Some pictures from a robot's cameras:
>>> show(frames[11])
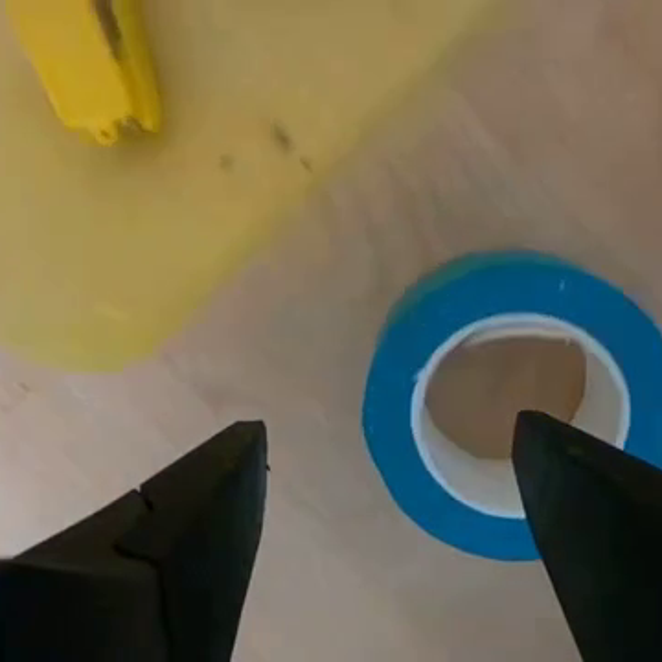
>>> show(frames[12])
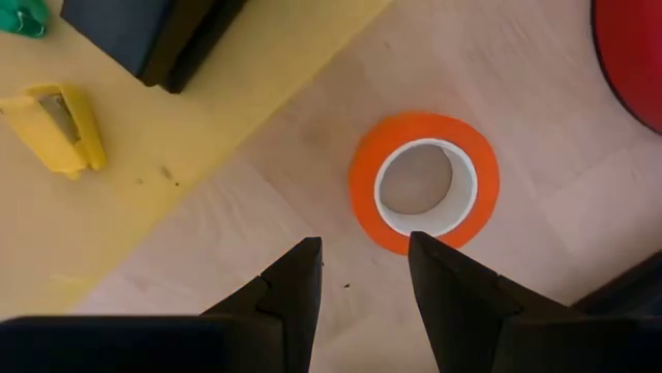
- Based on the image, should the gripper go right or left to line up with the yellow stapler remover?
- Left.
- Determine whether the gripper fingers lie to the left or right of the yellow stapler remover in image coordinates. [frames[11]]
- Right.
